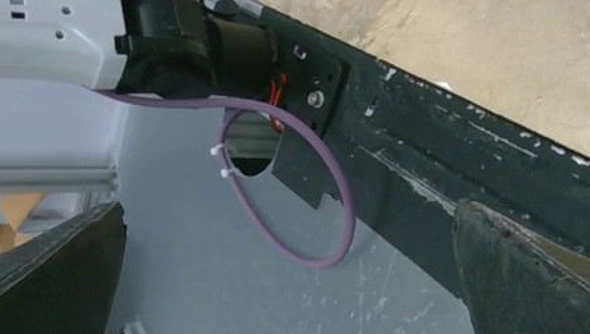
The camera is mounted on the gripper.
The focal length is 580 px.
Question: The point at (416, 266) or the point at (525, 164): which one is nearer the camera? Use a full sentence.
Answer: Comparing the point at (416, 266) and the point at (525, 164), the smaller distance from the camera belongs to the point at (525, 164).

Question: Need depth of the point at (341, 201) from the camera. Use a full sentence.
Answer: The point at (341, 201) appears at a camera distance of 0.438m.

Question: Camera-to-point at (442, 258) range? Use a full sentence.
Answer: From the viewpoint of this photo, the point at (442, 258) is 0.367m away.

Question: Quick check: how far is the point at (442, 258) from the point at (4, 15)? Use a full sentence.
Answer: The Euclidean distance from the point at (442, 258) to the point at (4, 15) measures 0.312m.

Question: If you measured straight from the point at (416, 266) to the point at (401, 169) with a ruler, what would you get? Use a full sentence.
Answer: Between the point at (416, 266) and the point at (401, 169), the distance is 0.066m.

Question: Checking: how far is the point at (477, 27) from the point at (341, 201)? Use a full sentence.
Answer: The vector from the point at (477, 27) to the point at (341, 201) has a length of 0.160m.

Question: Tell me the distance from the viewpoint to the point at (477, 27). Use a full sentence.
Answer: Measured from the camera, the point at (477, 27) is 0.353m away.

